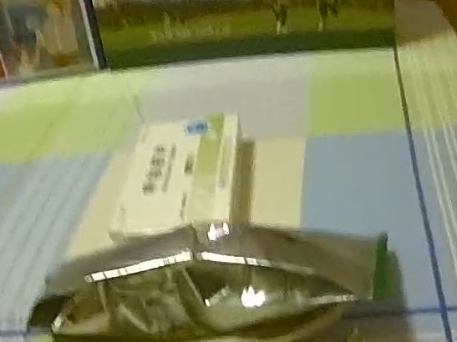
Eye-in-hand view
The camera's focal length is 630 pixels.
From the image, estimate how long the crinkled silver-green packet really is. Use a full sentence.
The longest measurement of the crinkled silver-green packet is around 0.171 m.
the depth at the crinkled silver-green packet? Use a full sentence.
The estimated depth of the crinkled silver-green packet from the camera is 0.294 m.
